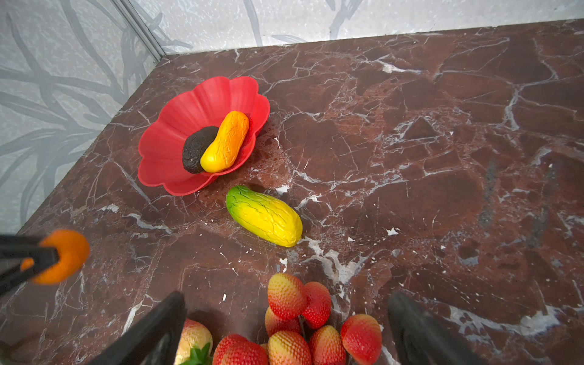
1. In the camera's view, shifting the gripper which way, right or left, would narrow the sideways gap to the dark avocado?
left
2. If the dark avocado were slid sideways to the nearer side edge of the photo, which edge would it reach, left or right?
left
